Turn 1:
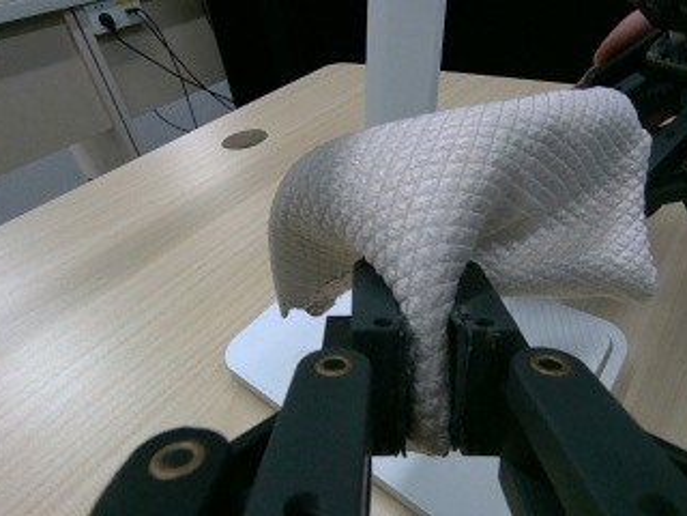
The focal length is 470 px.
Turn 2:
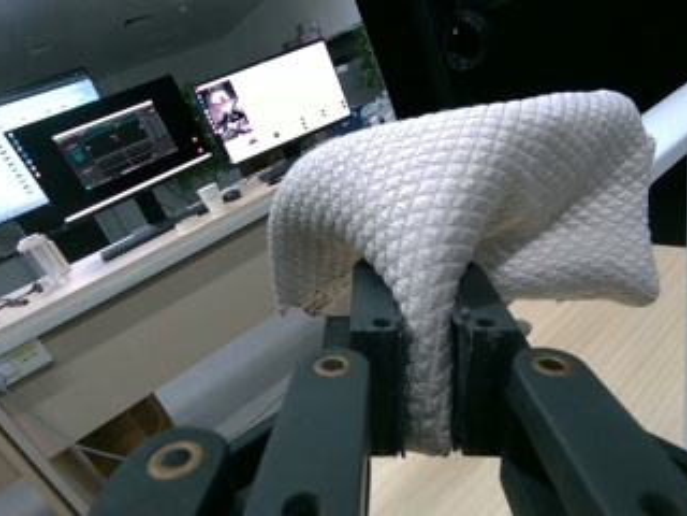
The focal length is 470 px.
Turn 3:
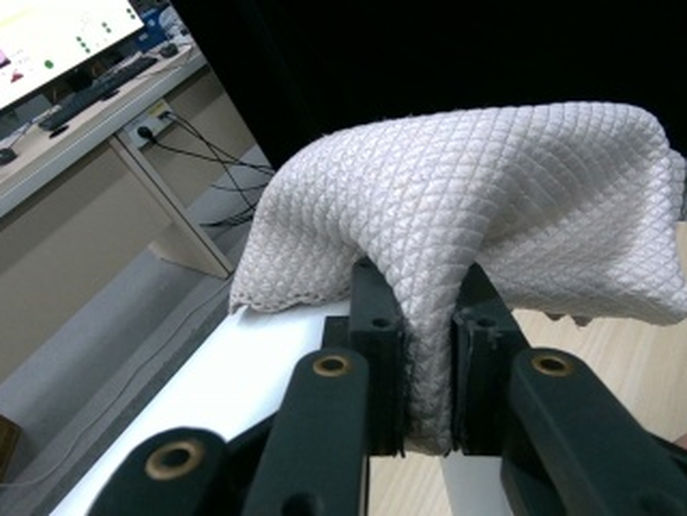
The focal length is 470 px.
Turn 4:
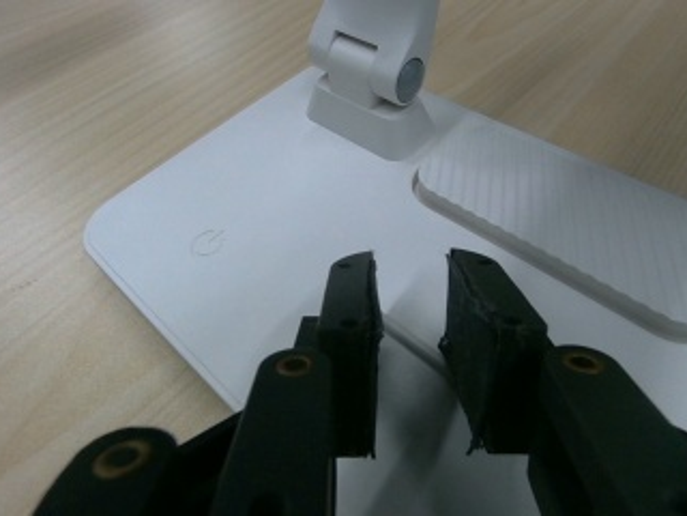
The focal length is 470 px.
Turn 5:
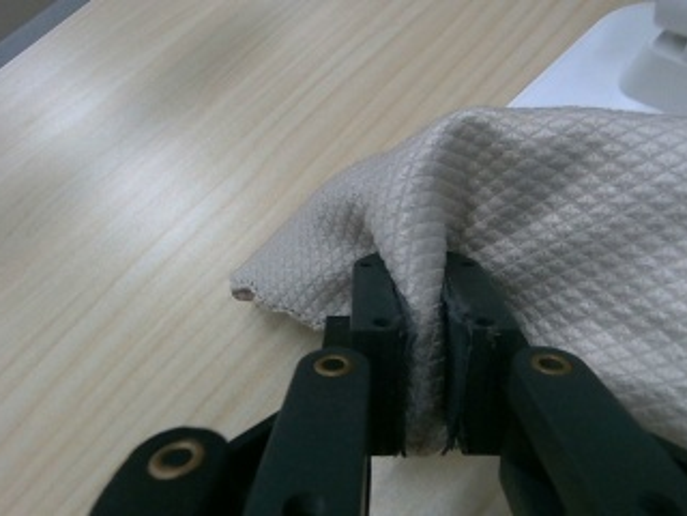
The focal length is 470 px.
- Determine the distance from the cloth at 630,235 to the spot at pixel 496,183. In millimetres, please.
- Around 24 millimeters.
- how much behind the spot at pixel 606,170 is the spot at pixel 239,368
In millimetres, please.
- Approximately 65 millimeters.
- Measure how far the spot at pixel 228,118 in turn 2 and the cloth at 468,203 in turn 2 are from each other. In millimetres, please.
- They're about 2053 millimeters apart.
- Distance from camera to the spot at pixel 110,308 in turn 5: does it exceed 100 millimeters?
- Yes
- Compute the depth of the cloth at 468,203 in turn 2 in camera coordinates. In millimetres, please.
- That's 88 millimeters.
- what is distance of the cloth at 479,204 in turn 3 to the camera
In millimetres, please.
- It's 88 millimeters away.
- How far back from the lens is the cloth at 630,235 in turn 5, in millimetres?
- It's 77 millimeters away.
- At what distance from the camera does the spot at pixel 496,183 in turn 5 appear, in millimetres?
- Looks like 84 millimeters.
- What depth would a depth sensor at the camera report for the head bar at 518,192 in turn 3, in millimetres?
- The camera is 95 millimeters from the head bar at 518,192 in turn 3.
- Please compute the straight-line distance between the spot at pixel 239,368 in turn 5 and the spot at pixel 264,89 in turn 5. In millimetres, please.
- They're about 128 millimeters apart.
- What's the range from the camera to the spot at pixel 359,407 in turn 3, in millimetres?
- Roughly 61 millimeters from the viewpoint.
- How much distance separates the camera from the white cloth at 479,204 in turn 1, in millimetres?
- The camera is 84 millimeters from the white cloth at 479,204 in turn 1.
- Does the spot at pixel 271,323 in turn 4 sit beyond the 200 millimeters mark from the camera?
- No
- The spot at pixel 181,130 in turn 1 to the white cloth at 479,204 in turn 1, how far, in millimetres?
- Best guess: 2357 millimeters.
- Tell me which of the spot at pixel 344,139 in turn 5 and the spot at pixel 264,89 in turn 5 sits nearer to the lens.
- The spot at pixel 344,139 in turn 5, I think.
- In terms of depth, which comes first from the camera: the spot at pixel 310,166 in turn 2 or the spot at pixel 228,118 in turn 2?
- The spot at pixel 310,166 in turn 2 is nearer.
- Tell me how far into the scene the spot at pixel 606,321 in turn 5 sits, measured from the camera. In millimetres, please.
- About 81 millimeters.
